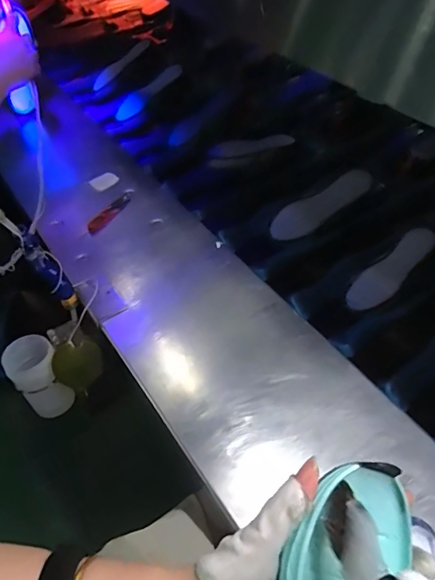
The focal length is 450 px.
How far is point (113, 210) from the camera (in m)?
0.784
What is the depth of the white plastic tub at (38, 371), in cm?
69.3
